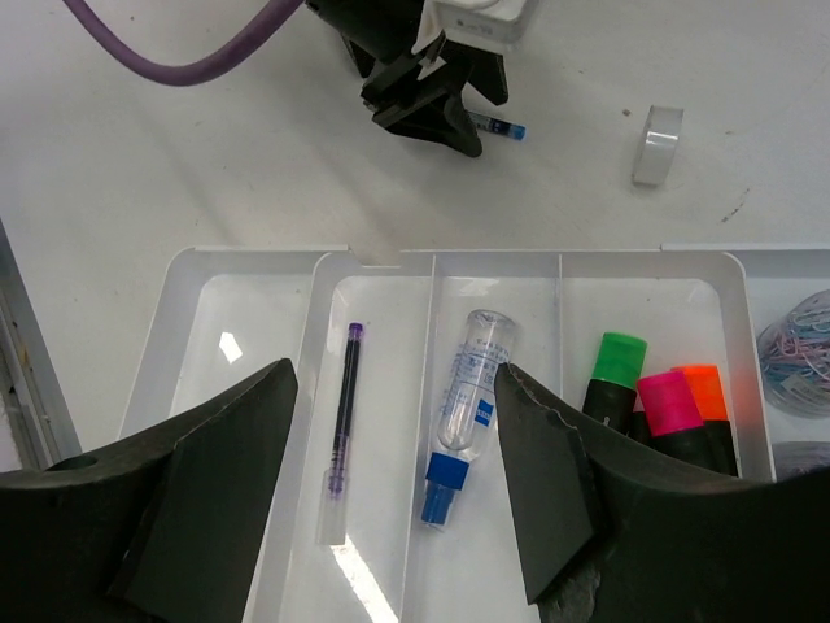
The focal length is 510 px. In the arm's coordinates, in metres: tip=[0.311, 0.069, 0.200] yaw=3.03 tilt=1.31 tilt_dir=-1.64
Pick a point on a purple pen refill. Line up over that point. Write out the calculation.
Purple pen refill: at (344, 409)
Going straight down, the gripper lands at: (446, 459)
Error right in the image ≈ -0.069 m
Error up in the image ≈ 0.037 m
Image right, in the arm's axes = (cos(yaw), sin(yaw)) = (cos(3.03), sin(3.03)) = (-0.994, 0.111)
Image up, in the arm's axes = (-sin(yaw), cos(yaw)) = (-0.111, -0.994)
Move = error right * image right + error up * image up = -0.069 * (-0.994, 0.111) + 0.037 * (-0.111, -0.994) = (0.064, -0.044) m
Target = tip + move = (0.311, 0.069) + (0.064, -0.044) = (0.375, 0.025) m
Distance to move = sqrt(0.064^2 + (-0.044)^2) = 0.078 m
Lined up to begin with (within 0.02 m)? 0.078 >= 0.02, so no
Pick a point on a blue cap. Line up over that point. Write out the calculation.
Blue cap: at (449, 470)
Going straight down, the gripper lands at: (446, 459)
Error right in the image ≈ 0.002 m
Error up in the image ≈ -0.006 m
Image right, in the arm's axes = (cos(yaw), sin(yaw)) = (cos(3.03), sin(3.03)) = (-0.994, 0.111)
Image up, in the arm's axes = (-sin(yaw), cos(yaw)) = (-0.111, -0.994)
Move = error right * image right + error up * image up = 0.002 * (-0.994, 0.111) + (-0.006) * (-0.111, -0.994) = (-0.001, 0.006) m
Target = tip + move = (0.311, 0.069) + (-0.001, 0.006) = (0.310, 0.075) m
Distance to move = sqrt((-0.001)^2 + 0.006^2) = 0.006 m
Lined up to begin with (within 0.02 m)? 0.006 < 0.02, so yes
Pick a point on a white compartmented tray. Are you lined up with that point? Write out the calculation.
White compartmented tray: at (248, 260)
Going straight down, the gripper lands at: (446, 459)
Error right in the image ≈ -0.145 m
Error up in the image ≈ 0.148 m
Image right, in the arm's axes = (cos(yaw), sin(yaw)) = (cos(3.03), sin(3.03)) = (-0.994, 0.111)
Image up, in the arm's axes = (-sin(yaw), cos(yaw)) = (-0.111, -0.994)
Move = error right * image right + error up * image up = -0.145 * (-0.994, 0.111) + 0.148 * (-0.111, -0.994) = (0.128, -0.163) m
Target = tip + move = (0.311, 0.069) + (0.128, -0.163) = (0.439, -0.094) m
Distance to move = sqrt(0.128^2 + (-0.163)^2) = 0.207 m
Lined up (within 0.02 m)? 0.207 >= 0.02, so no
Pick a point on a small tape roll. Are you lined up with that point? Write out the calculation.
Small tape roll: at (660, 144)
Going straight down, the gripper lands at: (446, 459)
Error right in the image ≈ 0.145 m
Error up in the image ≈ 0.192 m
Image right, in the arm's axes = (cos(yaw), sin(yaw)) = (cos(3.03), sin(3.03)) = (-0.994, 0.111)
Image up, in the arm's axes = (-sin(yaw), cos(yaw)) = (-0.111, -0.994)
Move = error right * image right + error up * image up = 0.145 * (-0.994, 0.111) + 0.192 * (-0.111, -0.994) = (-0.165, -0.175) m
Target = tip + move = (0.311, 0.069) + (-0.165, -0.175) = (0.146, -0.106) m
Distance to move = sqrt((-0.165)^2 + (-0.175)^2) = 0.241 m
Lined up (within 0.02 m)? 0.241 >= 0.02, so no
